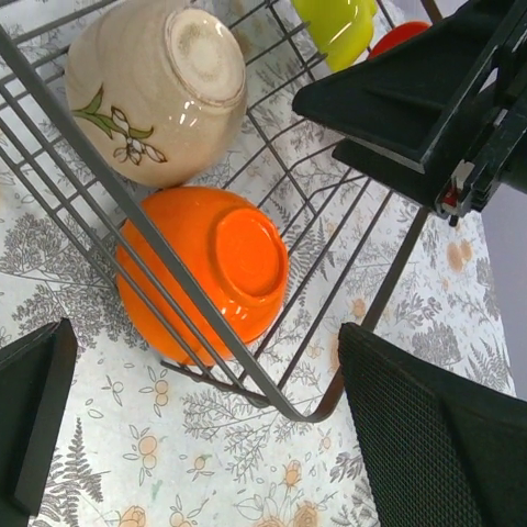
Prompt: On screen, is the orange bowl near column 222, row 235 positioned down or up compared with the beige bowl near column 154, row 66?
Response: down

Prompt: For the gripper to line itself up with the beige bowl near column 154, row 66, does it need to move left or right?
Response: left

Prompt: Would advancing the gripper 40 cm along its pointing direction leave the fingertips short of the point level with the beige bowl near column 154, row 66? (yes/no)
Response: no

